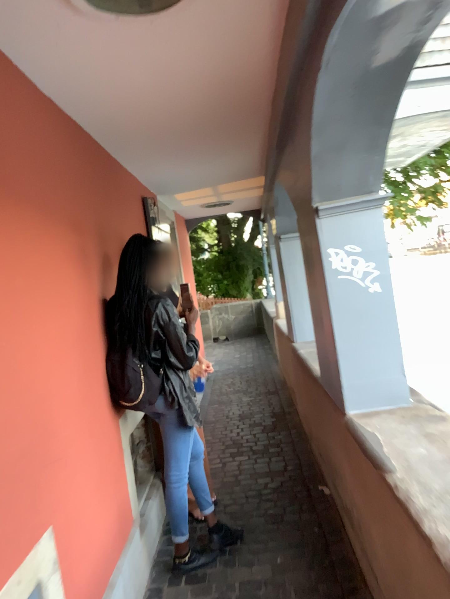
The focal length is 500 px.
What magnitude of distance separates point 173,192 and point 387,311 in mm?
2901

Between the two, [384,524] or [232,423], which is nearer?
[384,524]

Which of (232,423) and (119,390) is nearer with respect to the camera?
(119,390)

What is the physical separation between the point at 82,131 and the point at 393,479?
201 cm

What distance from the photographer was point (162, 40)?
5.47 feet

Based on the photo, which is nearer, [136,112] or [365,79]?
[365,79]

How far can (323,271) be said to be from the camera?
211cm

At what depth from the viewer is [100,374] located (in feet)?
7.14

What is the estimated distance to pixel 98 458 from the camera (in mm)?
1992

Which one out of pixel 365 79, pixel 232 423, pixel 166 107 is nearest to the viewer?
pixel 365 79

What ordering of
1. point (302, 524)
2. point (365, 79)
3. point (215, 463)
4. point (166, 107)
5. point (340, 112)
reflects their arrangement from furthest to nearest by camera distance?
point (215, 463), point (302, 524), point (166, 107), point (340, 112), point (365, 79)

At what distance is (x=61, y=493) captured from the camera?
1571 mm

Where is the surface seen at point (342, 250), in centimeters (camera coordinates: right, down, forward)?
(50, -18, 213)

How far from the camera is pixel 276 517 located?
9.20ft

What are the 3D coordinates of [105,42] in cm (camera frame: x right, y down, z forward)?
(-38, -81, 162)

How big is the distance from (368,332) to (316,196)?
2.11 feet

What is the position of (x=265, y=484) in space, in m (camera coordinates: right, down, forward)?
(0.26, 1.23, 3.24)

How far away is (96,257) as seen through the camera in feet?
7.59

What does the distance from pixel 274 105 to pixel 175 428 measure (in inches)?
64.0

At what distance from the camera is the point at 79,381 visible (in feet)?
6.21

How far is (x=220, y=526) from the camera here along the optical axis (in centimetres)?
276

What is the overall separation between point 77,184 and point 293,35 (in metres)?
1.07

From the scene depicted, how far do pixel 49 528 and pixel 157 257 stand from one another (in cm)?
133
